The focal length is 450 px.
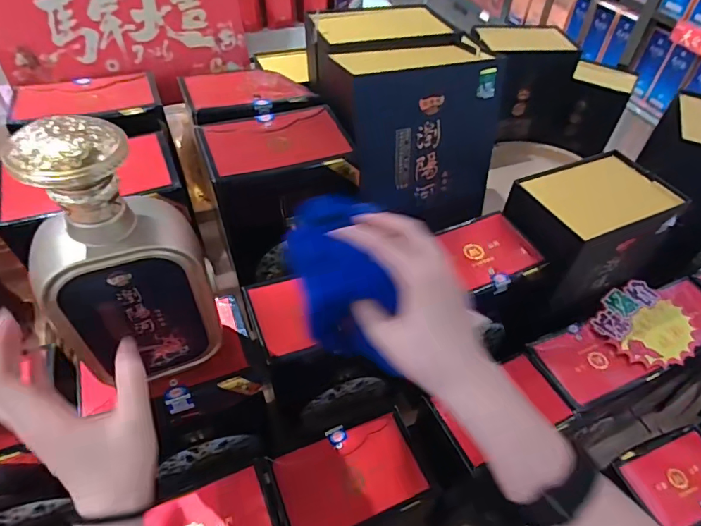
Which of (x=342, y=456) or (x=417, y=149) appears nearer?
(x=342, y=456)

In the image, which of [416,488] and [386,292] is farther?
[416,488]

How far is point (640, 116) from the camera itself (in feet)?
7.58

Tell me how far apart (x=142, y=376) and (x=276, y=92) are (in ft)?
1.29

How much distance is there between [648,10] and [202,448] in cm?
269.5

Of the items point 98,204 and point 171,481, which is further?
point 171,481

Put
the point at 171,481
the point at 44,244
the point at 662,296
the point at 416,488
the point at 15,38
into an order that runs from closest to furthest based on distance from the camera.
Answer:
1. the point at 44,244
2. the point at 416,488
3. the point at 171,481
4. the point at 15,38
5. the point at 662,296

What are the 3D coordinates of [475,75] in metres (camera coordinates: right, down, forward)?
(0.138, -0.203, 0.501)

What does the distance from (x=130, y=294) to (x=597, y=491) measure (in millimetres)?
350

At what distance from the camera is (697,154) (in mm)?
634

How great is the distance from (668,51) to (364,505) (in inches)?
100.92

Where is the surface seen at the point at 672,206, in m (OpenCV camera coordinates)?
(0.395, -0.067, 0.536)

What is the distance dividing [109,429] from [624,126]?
2.83 meters

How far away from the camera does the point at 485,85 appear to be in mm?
510

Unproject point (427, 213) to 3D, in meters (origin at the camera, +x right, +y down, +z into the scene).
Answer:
(0.102, -0.062, 0.585)

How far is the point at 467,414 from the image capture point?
30.5 cm

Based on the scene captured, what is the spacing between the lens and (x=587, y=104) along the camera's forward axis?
3.268 feet

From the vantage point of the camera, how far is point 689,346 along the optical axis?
0.55 m

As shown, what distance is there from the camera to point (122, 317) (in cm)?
32.8

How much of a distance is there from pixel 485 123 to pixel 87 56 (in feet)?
1.59

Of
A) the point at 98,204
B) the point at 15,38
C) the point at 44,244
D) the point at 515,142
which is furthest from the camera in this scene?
the point at 515,142

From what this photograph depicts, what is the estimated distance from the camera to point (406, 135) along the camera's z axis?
1.692 ft

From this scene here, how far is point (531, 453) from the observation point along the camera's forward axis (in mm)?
294
